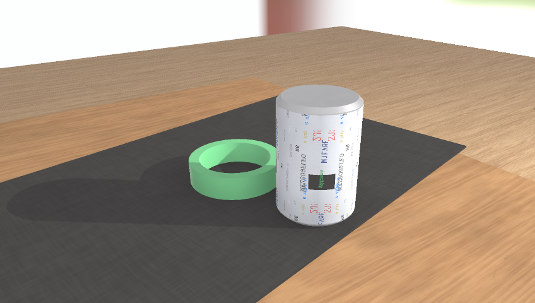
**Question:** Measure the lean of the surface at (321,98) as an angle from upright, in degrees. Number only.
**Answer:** 90

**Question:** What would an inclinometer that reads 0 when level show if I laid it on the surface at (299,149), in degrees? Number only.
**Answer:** 90

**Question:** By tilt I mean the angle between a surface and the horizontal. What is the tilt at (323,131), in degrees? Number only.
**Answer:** 90

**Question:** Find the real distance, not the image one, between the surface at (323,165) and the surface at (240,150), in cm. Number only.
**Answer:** 16

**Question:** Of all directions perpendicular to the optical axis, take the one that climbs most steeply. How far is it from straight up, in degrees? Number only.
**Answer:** 24

